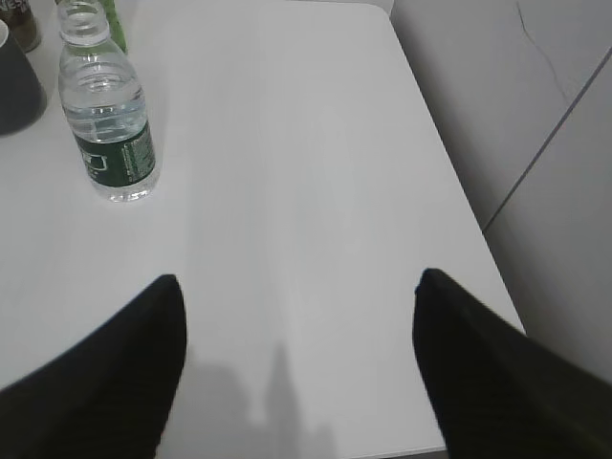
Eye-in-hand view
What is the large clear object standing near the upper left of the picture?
It is a clear plastic bottle with a green label.
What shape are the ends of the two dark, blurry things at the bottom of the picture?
Their ends are rounded.
Say how far point 337,361 is from point 360,256. Answer in cm.
9.7
Work out how far the cestbon @ 104,124 is from point 79,248. Answer in cm.
10.8
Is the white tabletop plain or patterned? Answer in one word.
Plain
